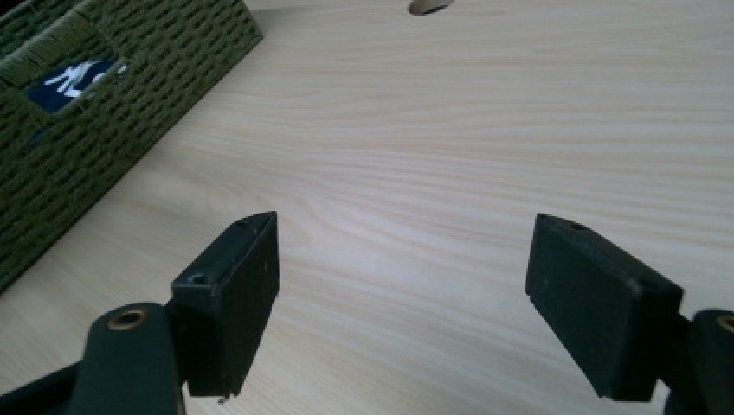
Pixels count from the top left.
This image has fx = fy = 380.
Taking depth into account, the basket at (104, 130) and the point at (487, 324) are 0.366 m apart.
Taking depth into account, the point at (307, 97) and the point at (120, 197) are 0.196 m apart.
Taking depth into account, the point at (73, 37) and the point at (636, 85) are 0.422 m apart.
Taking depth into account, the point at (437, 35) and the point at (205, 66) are 0.251 m apart.
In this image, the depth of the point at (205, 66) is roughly 0.408 m.
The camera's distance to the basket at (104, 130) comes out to 0.344 m.
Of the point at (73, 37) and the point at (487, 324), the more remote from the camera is the point at (73, 37).
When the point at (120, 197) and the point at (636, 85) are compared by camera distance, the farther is the point at (120, 197).
